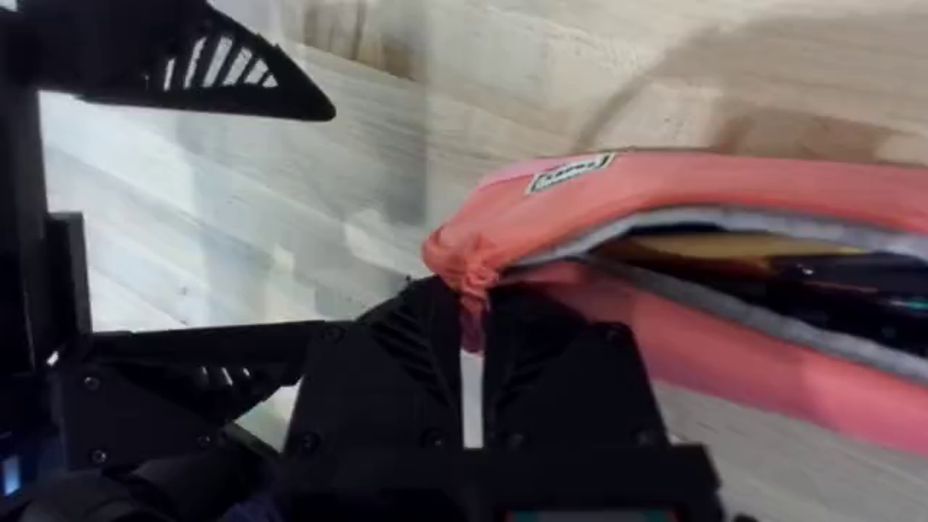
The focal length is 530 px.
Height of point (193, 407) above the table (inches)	5.2
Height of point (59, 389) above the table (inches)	6.3
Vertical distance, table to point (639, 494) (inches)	7.3
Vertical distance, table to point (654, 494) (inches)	7.3
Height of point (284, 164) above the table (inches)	0.0
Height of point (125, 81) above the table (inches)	5.3
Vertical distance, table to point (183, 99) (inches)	4.6
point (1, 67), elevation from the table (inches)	6.4
